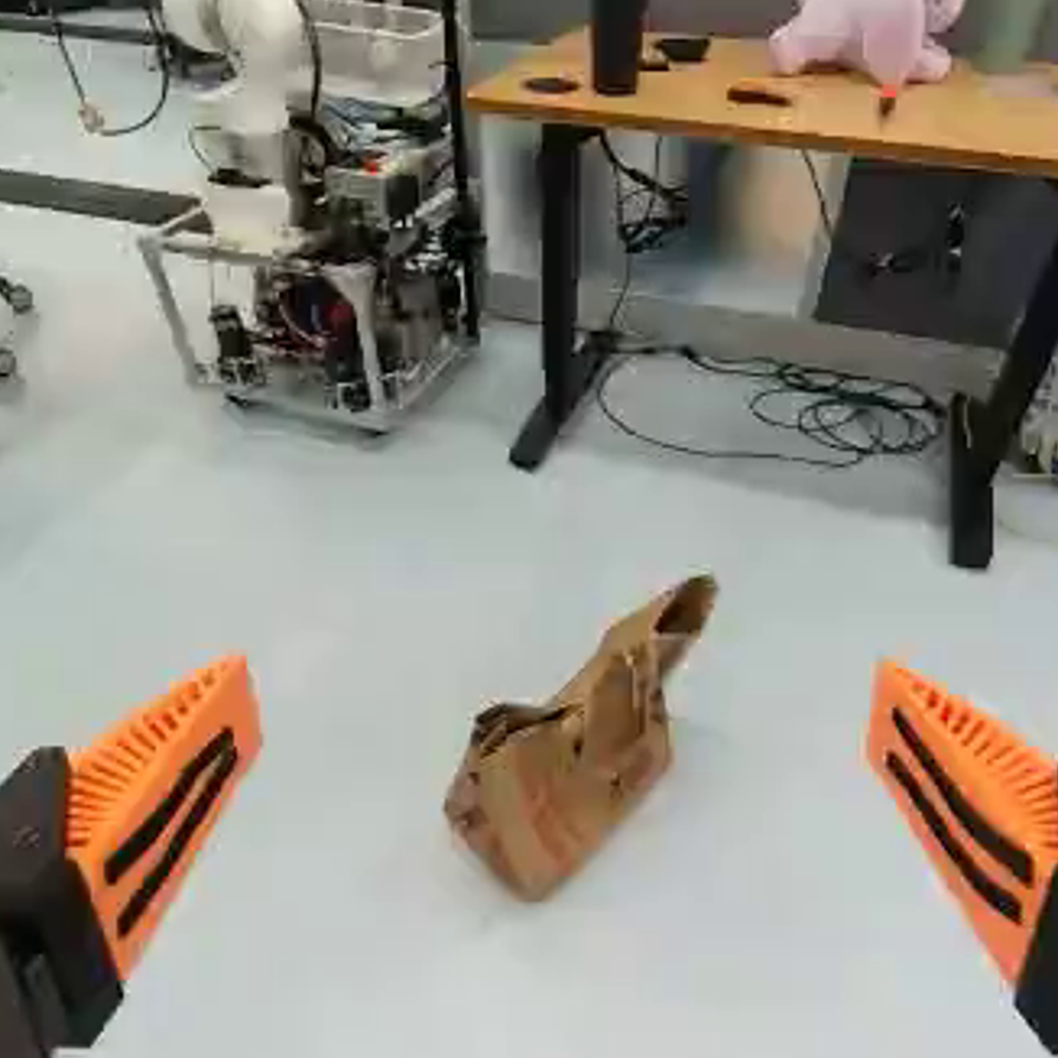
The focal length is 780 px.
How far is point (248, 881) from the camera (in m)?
0.99
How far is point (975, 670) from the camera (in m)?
1.21
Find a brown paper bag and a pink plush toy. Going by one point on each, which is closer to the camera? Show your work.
Brown paper bag: pixel (550, 777), depth ≈ 84.9 cm
Pink plush toy: pixel (874, 30), depth ≈ 119.6 cm
Depths: 84.9 < 119.6
Answer: brown paper bag
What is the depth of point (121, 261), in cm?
237.8
